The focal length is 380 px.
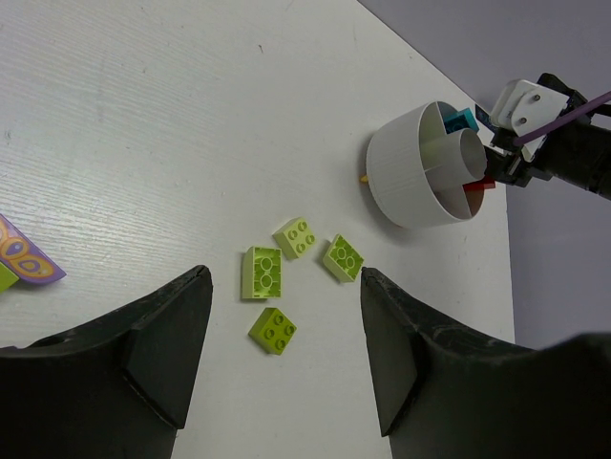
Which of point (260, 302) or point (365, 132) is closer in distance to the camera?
point (260, 302)

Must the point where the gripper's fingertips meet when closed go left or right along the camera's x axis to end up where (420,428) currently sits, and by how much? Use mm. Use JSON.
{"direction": "right", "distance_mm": 30}

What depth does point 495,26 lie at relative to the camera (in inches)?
22.10

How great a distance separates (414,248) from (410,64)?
11.89 inches

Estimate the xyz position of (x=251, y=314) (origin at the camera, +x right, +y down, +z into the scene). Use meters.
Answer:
(-0.044, 0.077, 0.356)

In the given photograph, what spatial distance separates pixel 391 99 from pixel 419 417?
54.5 centimetres

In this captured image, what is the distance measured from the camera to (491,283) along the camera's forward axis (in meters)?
0.661

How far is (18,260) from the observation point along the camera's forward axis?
22.7cm

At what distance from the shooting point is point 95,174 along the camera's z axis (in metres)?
0.291

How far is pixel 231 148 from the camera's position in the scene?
1.214 ft

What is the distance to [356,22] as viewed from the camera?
52.9cm

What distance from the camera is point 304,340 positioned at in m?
0.390

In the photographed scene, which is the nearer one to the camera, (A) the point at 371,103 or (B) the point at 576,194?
(A) the point at 371,103

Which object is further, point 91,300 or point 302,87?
point 302,87

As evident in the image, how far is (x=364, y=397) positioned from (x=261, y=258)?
21.5 centimetres

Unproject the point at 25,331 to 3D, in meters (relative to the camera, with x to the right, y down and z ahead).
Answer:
(-0.184, 0.066, 0.249)

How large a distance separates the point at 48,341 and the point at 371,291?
3.50 inches

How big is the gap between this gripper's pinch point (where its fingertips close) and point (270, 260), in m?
0.205

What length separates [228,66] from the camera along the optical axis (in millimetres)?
383

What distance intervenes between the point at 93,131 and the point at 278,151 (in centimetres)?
18.0

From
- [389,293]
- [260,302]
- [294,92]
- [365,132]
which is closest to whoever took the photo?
[389,293]

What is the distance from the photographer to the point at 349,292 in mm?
441

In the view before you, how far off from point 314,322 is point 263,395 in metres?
0.091

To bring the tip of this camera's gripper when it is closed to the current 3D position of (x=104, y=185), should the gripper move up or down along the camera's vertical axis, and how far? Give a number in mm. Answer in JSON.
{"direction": "up", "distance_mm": 54}

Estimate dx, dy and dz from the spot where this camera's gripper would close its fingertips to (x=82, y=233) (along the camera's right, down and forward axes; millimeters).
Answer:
(-156, -16, 129)

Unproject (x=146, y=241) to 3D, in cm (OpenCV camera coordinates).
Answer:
(-12.5, 0.7, 30.7)

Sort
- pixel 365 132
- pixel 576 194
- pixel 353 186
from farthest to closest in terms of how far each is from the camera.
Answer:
pixel 576 194 → pixel 365 132 → pixel 353 186
